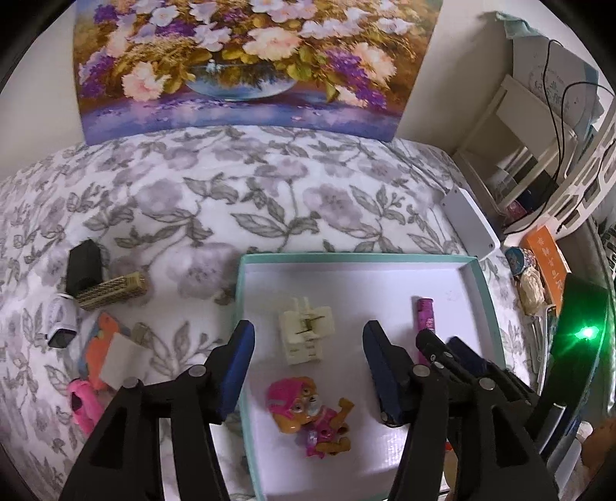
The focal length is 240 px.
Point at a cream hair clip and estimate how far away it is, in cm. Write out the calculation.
Position in the image: (305, 333)
Edge pixels: (281, 334), (334, 325)
Span in pixels = √((334 - 281)² + (334 - 325)²) = 54 px
Actual span ≈ 3.7 cm
Depth = focal length · actual span / span in pixels = 240 · 3.7 / 54 = 16.4 cm
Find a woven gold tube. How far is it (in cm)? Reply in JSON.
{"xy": [112, 295], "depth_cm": 15.5}
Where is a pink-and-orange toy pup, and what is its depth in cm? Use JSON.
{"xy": [312, 416], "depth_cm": 13.8}
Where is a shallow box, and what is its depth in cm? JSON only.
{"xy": [482, 285], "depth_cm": 23.9}
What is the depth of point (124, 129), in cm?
25.5
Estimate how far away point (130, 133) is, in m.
0.265
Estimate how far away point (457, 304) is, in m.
0.244
